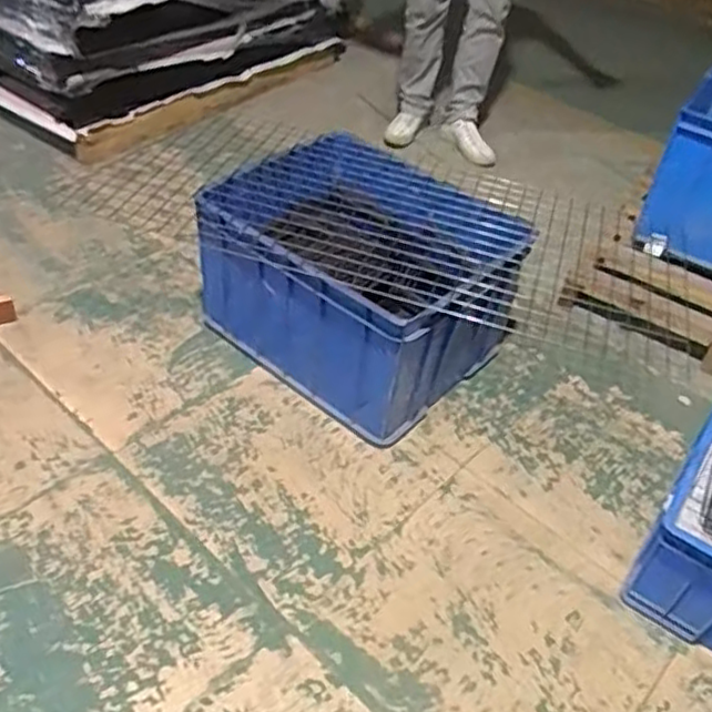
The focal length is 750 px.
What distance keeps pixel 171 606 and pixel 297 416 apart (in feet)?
1.580

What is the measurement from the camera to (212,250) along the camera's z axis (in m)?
1.509

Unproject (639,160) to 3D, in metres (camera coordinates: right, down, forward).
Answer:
(0.958, -0.662, 2.527)

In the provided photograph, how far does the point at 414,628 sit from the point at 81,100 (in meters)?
1.824

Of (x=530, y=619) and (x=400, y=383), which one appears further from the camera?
(x=400, y=383)

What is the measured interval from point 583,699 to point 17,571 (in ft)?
3.153

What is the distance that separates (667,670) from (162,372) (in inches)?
44.96

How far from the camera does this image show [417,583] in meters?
1.327

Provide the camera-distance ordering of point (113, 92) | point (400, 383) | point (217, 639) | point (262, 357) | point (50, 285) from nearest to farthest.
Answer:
point (217, 639) → point (400, 383) → point (262, 357) → point (50, 285) → point (113, 92)

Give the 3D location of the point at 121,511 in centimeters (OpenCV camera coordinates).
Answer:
(-43.2, 28.7, 137.6)

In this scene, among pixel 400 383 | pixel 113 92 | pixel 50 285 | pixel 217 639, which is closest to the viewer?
pixel 217 639

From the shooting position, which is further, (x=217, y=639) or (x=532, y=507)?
(x=532, y=507)

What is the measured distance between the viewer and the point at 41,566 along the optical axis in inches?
50.42

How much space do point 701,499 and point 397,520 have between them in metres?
0.631

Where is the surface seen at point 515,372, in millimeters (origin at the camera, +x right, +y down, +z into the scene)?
(373, 38, 1754)

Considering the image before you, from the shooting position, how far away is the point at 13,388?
158.2 centimetres

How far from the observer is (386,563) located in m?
1.349

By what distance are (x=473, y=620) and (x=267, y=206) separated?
3.003 ft

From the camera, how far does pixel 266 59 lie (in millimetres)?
2619

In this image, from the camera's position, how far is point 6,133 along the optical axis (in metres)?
2.307

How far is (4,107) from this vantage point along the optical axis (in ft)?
7.626

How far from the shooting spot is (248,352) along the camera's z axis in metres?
1.674

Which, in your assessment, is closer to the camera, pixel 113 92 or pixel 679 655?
pixel 679 655
